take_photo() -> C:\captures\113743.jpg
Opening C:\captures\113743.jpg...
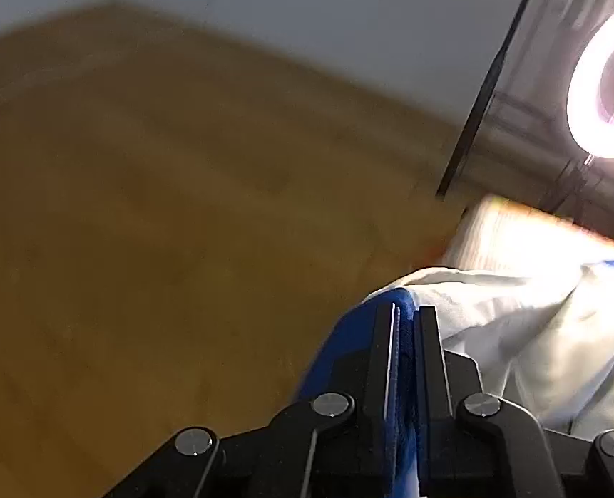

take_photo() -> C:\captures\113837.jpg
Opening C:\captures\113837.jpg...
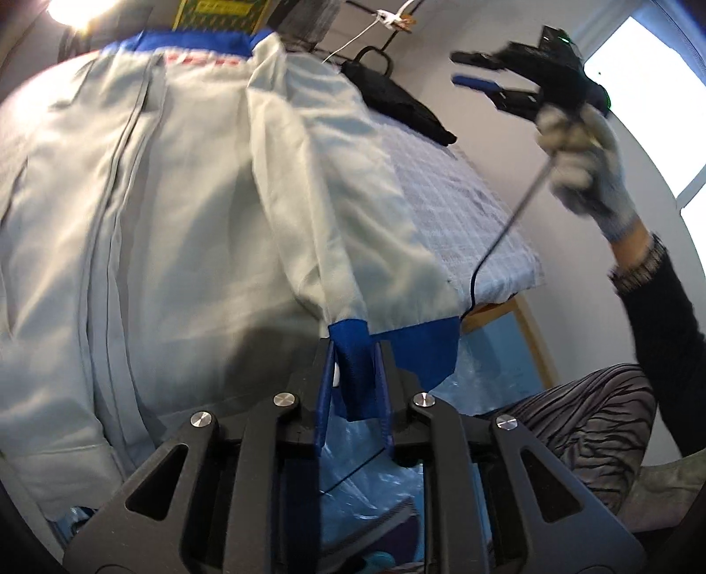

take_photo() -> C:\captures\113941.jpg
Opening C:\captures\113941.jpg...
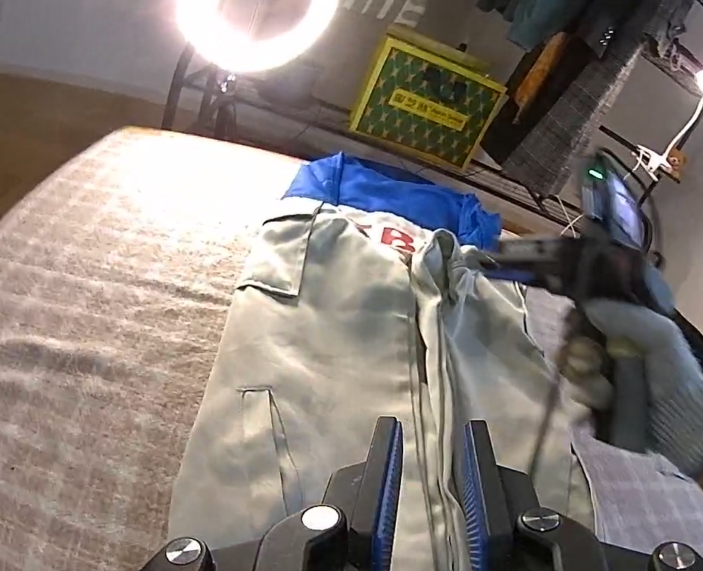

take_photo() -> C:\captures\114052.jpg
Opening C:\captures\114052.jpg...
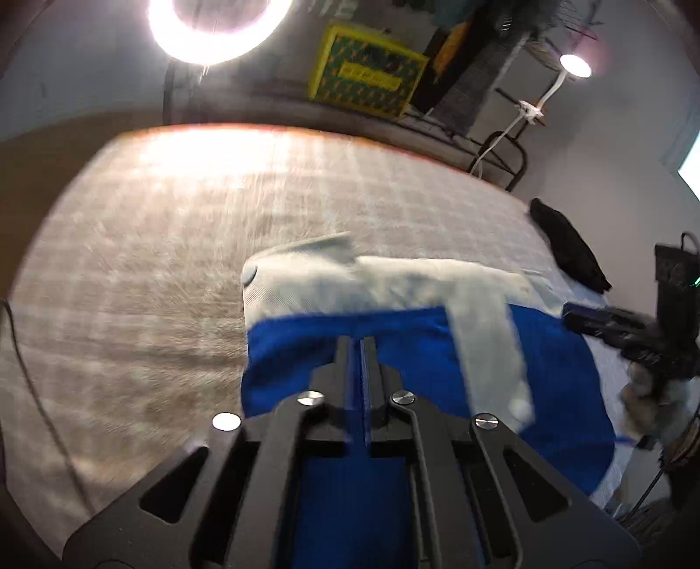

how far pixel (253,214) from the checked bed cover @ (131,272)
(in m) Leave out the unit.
0.13

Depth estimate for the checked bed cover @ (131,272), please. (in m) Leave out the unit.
0.17

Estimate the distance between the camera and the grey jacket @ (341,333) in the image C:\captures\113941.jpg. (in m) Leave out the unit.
0.36

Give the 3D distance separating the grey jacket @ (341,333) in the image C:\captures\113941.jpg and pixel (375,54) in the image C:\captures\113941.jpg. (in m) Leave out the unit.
0.92

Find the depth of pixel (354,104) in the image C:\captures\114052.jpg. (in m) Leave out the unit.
0.77

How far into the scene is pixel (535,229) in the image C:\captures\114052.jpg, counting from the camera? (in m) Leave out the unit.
0.47

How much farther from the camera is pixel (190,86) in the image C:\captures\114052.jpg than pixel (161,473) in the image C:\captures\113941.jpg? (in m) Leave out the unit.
0.38

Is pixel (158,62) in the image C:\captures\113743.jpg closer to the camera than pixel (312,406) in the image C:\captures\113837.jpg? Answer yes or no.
no

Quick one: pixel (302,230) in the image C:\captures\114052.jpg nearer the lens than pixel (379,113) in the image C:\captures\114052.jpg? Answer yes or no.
yes

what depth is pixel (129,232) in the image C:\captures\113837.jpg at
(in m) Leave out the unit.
0.14

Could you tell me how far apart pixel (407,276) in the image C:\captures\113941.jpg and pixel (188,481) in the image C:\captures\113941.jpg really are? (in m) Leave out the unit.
0.26

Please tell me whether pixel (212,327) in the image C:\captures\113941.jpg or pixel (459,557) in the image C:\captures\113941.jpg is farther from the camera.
pixel (212,327) in the image C:\captures\113941.jpg

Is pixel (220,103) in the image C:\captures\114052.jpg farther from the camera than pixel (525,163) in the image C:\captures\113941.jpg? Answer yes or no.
no

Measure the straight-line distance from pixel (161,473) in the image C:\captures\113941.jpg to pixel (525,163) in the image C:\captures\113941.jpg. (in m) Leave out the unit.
1.12

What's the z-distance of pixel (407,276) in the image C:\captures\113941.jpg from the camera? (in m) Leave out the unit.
0.41

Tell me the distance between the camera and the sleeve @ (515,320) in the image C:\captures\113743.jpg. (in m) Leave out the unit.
0.32

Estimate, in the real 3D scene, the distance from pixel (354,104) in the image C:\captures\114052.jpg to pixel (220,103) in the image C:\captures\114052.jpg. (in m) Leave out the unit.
0.47

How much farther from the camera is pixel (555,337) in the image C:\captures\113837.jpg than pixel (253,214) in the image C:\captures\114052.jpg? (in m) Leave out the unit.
0.74

